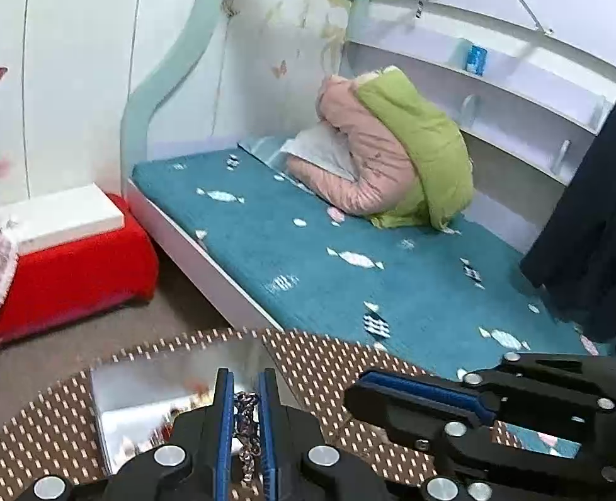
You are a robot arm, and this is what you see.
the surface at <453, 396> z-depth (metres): 0.136
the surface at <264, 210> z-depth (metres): 1.278
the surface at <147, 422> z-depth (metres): 0.280
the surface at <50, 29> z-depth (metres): 0.902
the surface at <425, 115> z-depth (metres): 1.339
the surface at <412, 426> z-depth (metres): 0.127
